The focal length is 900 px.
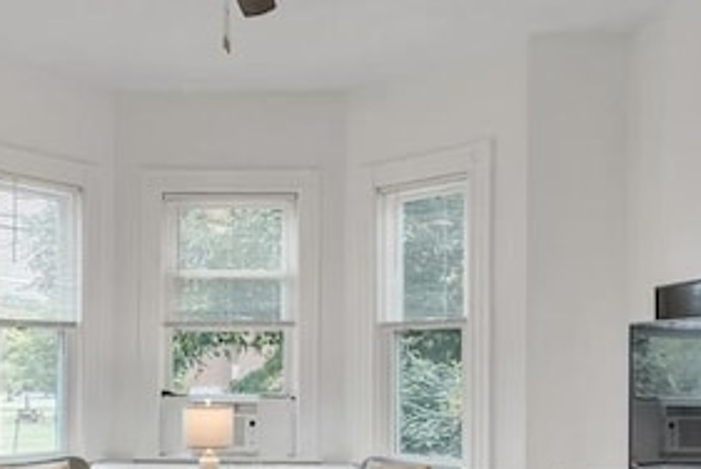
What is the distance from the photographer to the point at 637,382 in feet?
11.9

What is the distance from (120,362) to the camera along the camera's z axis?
5.25 meters

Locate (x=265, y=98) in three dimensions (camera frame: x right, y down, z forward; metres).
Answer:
(-0.53, -0.82, 5.61)

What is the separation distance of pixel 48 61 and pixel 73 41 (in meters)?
0.36

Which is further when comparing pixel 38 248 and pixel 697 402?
pixel 38 248

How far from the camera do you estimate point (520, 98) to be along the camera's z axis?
4968mm

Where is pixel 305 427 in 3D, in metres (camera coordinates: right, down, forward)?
(-0.27, 1.16, 5.34)

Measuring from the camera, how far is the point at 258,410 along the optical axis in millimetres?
5326

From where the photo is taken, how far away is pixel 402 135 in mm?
5431

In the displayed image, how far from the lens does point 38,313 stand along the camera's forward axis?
4.97m

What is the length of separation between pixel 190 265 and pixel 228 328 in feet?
1.47

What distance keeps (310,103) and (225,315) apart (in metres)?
1.38

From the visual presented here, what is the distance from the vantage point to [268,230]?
5.57 metres

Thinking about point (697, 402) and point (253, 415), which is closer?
point (697, 402)

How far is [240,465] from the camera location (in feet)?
17.1

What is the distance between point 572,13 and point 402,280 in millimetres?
1654

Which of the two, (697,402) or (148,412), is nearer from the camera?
(697,402)

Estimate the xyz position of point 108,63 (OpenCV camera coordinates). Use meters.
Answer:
(-1.34, -0.95, 5.01)

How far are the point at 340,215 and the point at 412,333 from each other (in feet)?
2.74

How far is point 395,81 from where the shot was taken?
216 inches

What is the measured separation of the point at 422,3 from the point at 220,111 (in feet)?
5.21
